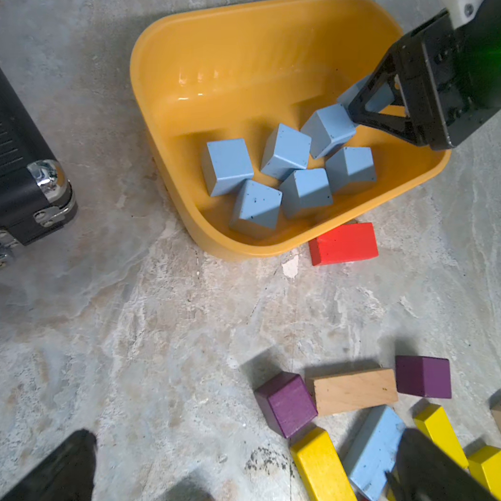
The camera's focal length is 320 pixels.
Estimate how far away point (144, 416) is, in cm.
21.5
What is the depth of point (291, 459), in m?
0.24
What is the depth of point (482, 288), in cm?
33.4
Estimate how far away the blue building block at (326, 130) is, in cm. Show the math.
Physical size: about 3.6 cm
Edges: (315, 112), (338, 148)
Size in the image = sqrt((338 - 315)^2 + (148 - 112)^2) = 43 px
Depth = focal length * physical size / size in the image = 320 * 3.6 / 43 = 26.8 cm
